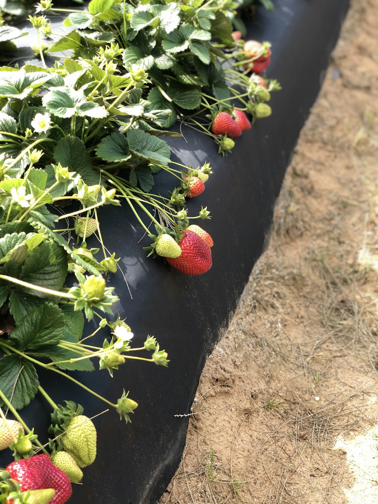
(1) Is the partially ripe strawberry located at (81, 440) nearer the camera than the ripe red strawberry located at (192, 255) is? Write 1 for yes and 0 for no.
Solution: 1
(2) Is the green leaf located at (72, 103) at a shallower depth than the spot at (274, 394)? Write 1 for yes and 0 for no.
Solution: 1
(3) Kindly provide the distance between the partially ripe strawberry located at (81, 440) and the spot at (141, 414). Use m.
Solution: 0.101 m.
